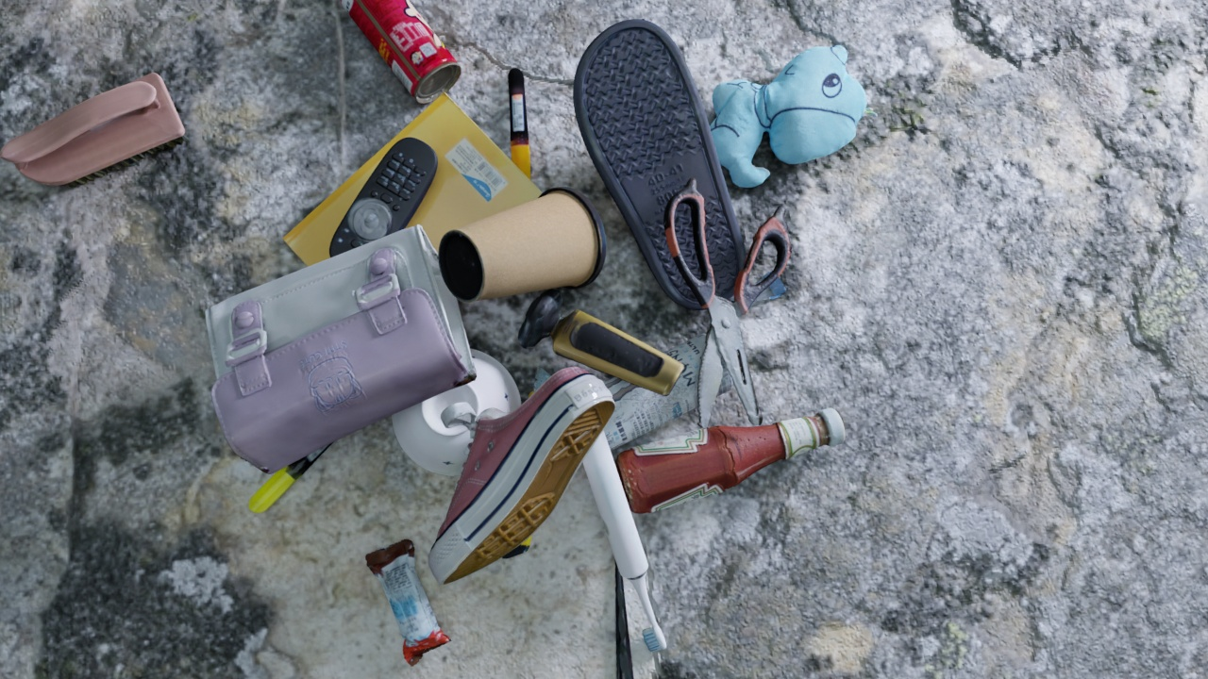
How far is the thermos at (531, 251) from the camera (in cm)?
74.6
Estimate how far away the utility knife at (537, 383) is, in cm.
78.5
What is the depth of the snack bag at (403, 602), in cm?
75.7
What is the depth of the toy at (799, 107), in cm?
83.1
